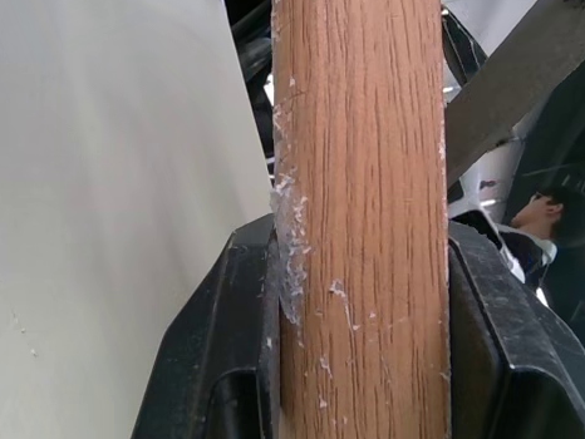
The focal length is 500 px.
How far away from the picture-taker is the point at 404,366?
0.070 meters

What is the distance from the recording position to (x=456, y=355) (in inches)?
2.69

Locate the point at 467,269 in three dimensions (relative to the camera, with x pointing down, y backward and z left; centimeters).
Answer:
(0.7, -7.3, -2.6)

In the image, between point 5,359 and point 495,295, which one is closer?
point 495,295

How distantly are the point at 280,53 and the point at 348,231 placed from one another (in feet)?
0.101

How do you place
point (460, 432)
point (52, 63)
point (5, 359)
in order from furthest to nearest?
point (52, 63), point (5, 359), point (460, 432)

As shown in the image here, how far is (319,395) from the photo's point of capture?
0.232ft

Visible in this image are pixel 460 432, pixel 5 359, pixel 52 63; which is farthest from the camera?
pixel 52 63

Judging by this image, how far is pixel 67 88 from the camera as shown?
0.756ft

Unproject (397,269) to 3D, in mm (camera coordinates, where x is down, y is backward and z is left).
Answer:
(7, -71, -15)

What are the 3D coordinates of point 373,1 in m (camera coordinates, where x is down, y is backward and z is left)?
(-0.034, -0.076, -0.013)

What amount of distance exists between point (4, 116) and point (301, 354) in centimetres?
16.8

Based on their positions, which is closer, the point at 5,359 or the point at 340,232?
the point at 340,232

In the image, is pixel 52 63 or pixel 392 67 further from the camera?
pixel 52 63

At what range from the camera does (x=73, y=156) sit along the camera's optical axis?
22.2 cm

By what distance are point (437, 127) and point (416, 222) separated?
15 mm

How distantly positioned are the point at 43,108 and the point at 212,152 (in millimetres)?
220

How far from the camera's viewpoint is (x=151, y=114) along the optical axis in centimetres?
31.3

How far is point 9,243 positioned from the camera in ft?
0.569

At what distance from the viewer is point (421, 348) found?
70 millimetres

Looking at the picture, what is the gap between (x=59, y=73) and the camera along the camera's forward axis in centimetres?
22.7

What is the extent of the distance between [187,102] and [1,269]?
0.250 meters

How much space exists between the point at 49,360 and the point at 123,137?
0.434 ft
